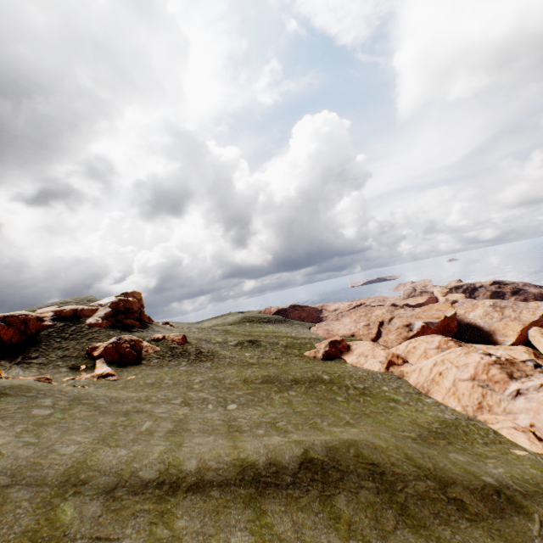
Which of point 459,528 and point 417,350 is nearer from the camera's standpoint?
point 459,528

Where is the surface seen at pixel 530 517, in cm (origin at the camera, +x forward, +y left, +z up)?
(1258, -1201, -1138)

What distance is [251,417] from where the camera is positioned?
20953mm

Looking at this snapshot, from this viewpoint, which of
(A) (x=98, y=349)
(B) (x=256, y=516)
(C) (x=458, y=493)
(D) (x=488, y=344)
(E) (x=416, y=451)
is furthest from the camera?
(D) (x=488, y=344)

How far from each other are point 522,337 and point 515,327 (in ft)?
9.71

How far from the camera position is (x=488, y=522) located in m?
11.9

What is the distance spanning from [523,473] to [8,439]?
27772 mm

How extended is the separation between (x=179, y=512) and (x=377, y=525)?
7.65 meters

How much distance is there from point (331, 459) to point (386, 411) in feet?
51.0

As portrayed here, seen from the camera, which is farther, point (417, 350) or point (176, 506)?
point (417, 350)

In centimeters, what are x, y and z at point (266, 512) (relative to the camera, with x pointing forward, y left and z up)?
(1020, 18, -904)

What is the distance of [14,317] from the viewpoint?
34781 millimetres

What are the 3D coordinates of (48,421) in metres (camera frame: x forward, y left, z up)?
(14.26, 11.70, -7.86)

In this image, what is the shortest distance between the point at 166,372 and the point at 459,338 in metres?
74.9

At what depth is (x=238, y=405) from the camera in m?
24.8

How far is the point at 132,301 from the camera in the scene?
47000mm

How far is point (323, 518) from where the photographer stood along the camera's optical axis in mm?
10484

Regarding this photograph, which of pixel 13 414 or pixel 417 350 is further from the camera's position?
pixel 417 350

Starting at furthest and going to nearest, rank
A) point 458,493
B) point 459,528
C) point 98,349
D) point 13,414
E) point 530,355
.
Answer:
1. point 530,355
2. point 98,349
3. point 13,414
4. point 458,493
5. point 459,528

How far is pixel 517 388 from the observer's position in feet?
85.0

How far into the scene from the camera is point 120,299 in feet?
152

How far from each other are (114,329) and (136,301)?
8489 millimetres

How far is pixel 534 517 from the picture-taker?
12555mm
